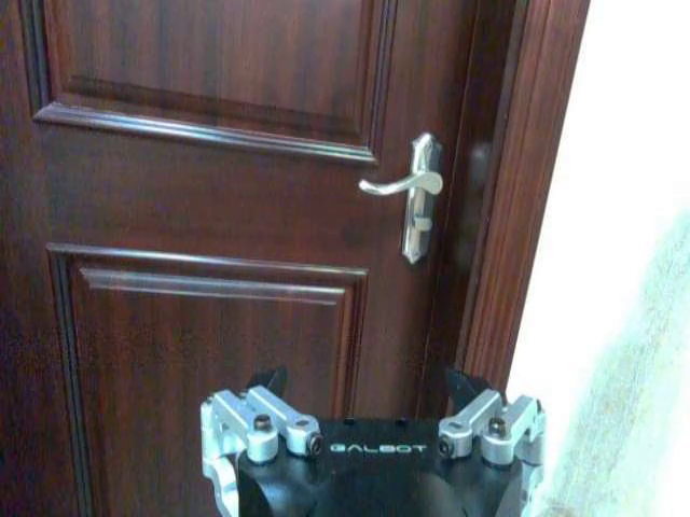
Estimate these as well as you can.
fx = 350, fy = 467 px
Which object, the point at x=594, y=473 or the point at x=568, y=265, has more distance to the camera?
The point at x=594, y=473, I'd say.

Work out how far the point at x=288, y=313 is from the camera's viewpoint. I need it in mm.
Close to 570 mm.

Kindly provide the distance between the point at x=372, y=217 and the point at x=594, y=473. I need it in mm.
~479 mm

